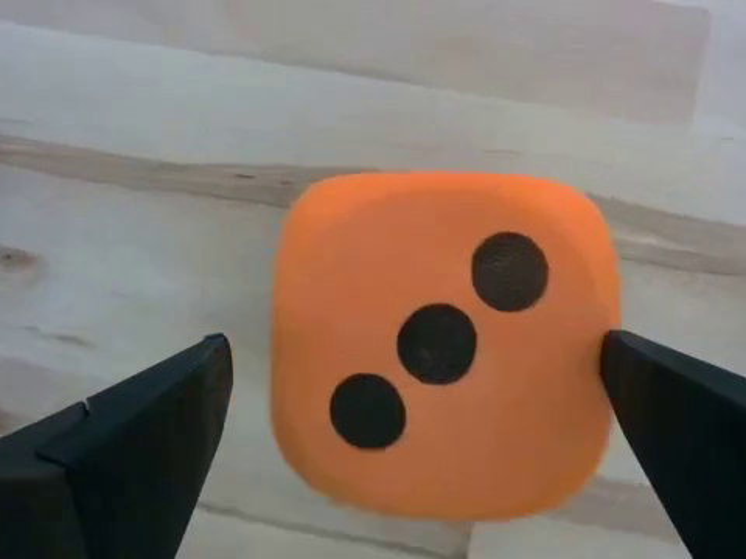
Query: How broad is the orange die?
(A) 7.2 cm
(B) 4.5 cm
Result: (A) 7.2 cm
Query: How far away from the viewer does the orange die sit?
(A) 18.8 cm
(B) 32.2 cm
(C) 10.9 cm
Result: (C) 10.9 cm
